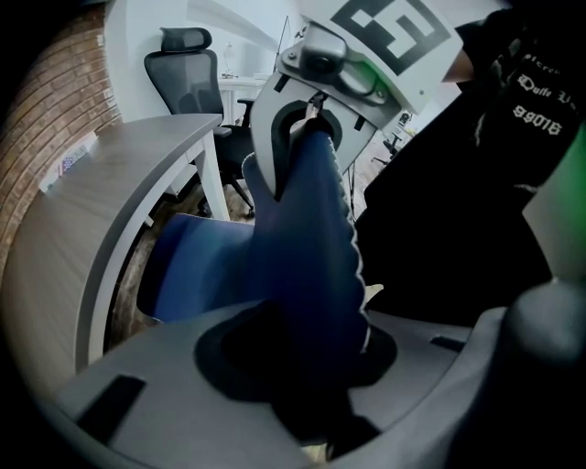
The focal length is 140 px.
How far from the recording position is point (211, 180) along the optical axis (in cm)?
38.8

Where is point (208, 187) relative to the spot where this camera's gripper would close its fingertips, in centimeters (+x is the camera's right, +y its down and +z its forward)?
(-29.5, -21.5, 30.3)

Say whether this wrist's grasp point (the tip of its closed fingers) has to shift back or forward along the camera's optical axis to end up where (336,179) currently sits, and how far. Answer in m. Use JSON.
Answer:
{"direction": "back", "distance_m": 0.032}

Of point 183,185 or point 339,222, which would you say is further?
point 183,185

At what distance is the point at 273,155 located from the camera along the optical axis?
0.11 meters

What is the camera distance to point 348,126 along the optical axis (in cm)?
9.4

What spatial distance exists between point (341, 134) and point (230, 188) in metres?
1.15

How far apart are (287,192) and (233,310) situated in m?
0.10

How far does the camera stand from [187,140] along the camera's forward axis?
0.19m

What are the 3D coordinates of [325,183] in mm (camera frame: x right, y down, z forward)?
(20, -31, 81)

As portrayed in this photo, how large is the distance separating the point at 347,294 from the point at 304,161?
102 mm

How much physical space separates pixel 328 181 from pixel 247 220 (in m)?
0.94

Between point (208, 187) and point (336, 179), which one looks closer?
point (336, 179)

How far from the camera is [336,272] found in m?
0.07

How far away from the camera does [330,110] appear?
87 millimetres

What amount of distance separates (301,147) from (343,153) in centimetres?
3.9

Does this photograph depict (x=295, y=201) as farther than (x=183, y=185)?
No

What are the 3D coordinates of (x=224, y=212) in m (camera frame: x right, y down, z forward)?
(-0.293, -0.094, 0.557)

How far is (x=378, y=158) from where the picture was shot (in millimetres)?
1985

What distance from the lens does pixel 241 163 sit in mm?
606

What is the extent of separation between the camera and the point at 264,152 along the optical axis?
110 millimetres

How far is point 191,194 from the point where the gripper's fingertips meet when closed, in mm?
1230

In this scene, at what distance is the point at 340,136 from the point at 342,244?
9.4 cm

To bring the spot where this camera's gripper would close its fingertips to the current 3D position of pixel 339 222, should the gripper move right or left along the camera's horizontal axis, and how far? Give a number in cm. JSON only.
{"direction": "right", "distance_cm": 2.1}

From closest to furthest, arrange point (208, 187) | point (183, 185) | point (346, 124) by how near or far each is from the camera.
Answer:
point (346, 124)
point (208, 187)
point (183, 185)

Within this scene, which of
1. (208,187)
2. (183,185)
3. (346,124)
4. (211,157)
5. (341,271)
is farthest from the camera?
(183,185)

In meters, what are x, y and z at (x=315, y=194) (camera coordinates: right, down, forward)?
(0.015, -0.026, 0.085)
